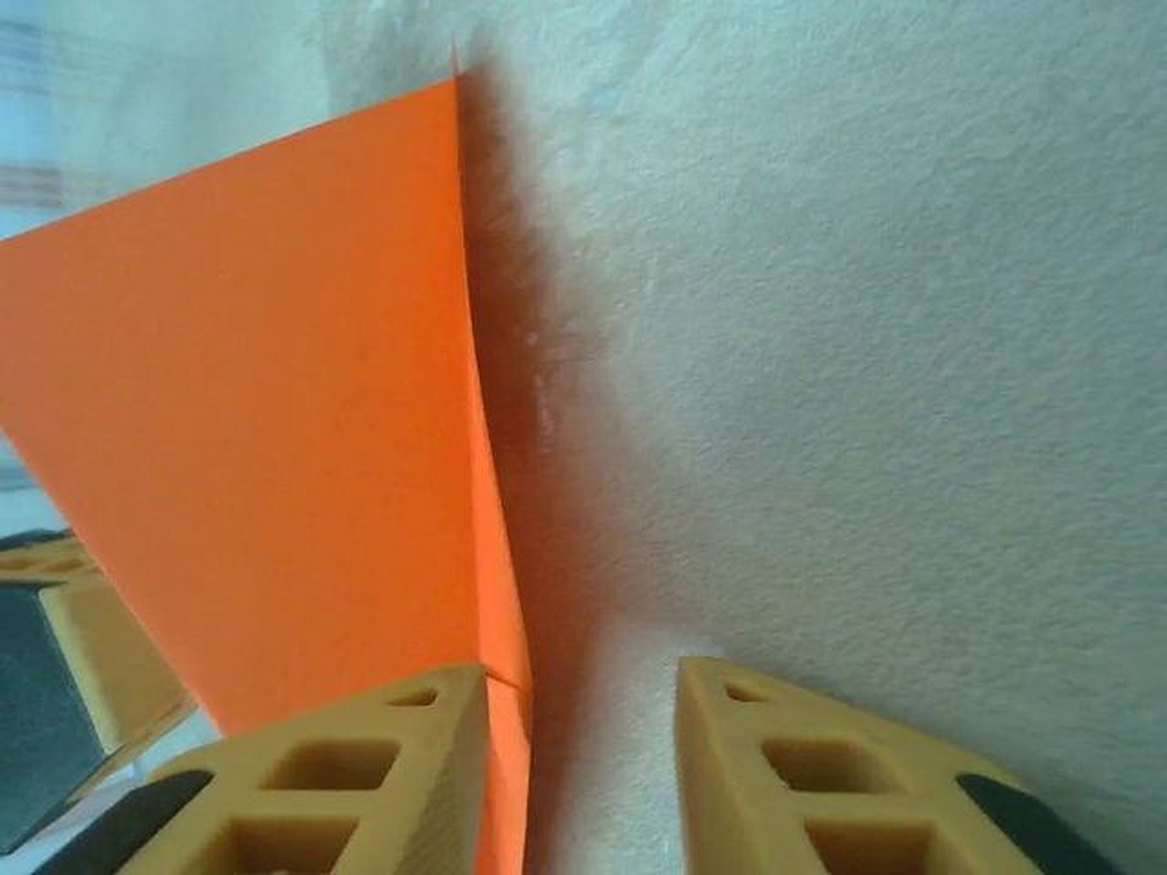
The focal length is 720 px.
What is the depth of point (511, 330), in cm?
12.0
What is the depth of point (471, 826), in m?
0.08
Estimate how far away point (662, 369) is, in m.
0.10
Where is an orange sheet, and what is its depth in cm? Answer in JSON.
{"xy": [241, 400], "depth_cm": 12.6}
